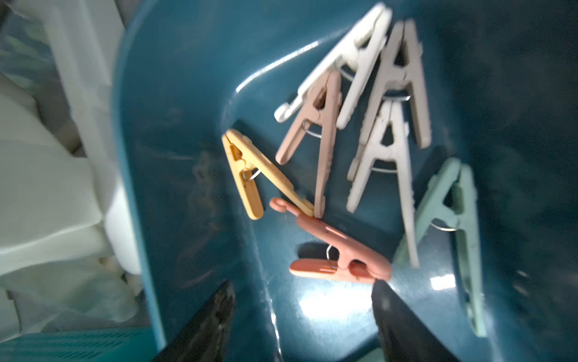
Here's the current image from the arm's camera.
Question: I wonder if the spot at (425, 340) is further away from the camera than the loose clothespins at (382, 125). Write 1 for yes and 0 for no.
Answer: 0

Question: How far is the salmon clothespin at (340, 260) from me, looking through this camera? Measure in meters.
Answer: 0.115 meters.

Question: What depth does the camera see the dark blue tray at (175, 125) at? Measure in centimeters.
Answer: 12.0 centimeters, roughly.

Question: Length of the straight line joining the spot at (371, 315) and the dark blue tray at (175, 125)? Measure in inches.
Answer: I get 6.2 inches.

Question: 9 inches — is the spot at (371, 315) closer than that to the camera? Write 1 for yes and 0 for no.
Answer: 1

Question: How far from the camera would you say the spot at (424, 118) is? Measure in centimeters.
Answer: Somewhere near 9.9 centimeters.

